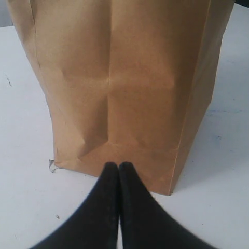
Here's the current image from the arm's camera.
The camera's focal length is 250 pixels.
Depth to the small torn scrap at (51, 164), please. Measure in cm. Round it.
It's 32 cm away.

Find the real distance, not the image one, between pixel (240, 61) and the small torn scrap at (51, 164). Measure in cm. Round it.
About 46 cm apart.

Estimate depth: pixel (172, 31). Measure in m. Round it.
Looks like 0.21 m.

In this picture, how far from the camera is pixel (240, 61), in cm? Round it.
The camera is 57 cm from pixel (240, 61).

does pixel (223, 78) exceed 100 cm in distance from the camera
No.

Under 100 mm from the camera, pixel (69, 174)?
No.

